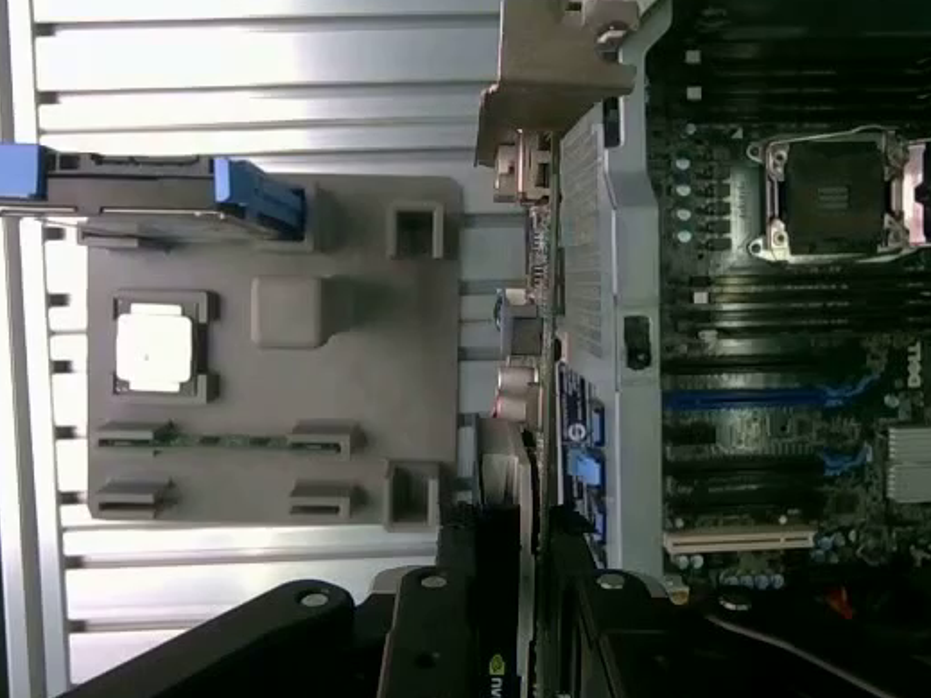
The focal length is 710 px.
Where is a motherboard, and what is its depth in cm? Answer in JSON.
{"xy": [851, 191], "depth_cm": 40.9}
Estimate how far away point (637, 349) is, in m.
0.260
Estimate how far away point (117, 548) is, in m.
0.427
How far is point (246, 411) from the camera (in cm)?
41.8
